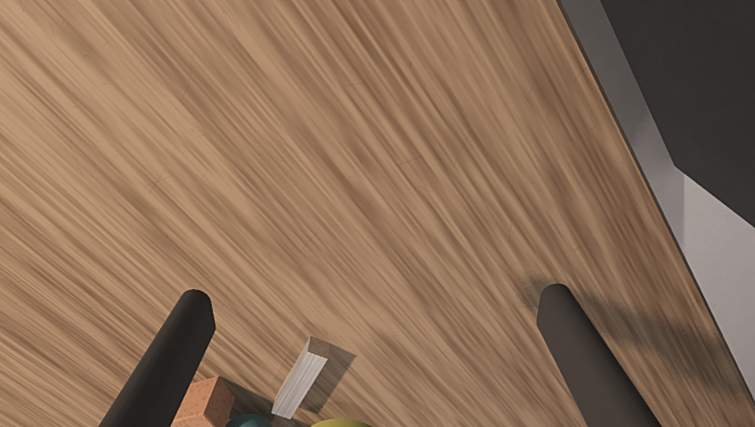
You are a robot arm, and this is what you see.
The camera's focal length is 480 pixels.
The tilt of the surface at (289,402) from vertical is 90 degrees.
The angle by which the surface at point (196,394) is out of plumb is 0 degrees.
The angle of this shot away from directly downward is 29 degrees.
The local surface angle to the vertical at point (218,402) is 0 degrees.
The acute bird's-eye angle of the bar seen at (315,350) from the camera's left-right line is 64 degrees.
